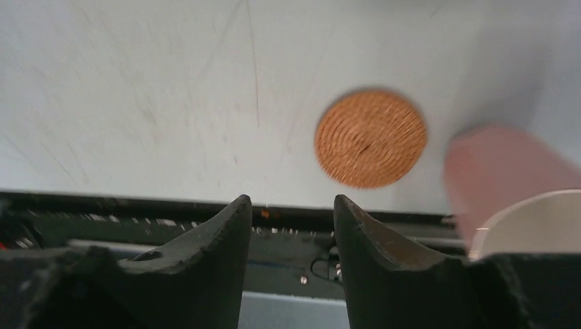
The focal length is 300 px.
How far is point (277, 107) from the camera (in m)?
0.272
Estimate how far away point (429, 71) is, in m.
0.237
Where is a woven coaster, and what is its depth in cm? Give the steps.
Pixel: (372, 137)
Endpoints: (315, 138), (426, 138)
Apparent size = 426 - 315 = 111 px
True size ≈ 10.0 cm
Distance from the camera = focal length × true size / apparent size = 300 × 10.0 / 111 = 27.0 cm
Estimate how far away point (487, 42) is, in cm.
22.1
